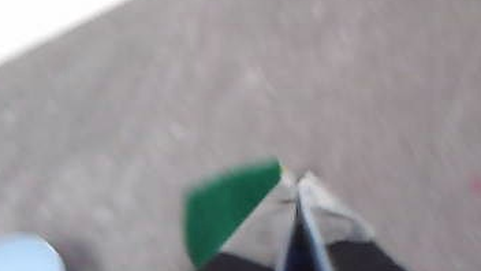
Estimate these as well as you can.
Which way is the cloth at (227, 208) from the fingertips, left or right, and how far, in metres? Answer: left: 0.040 m
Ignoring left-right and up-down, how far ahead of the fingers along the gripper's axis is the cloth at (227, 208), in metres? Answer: 0.181 m
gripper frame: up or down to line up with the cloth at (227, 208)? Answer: down
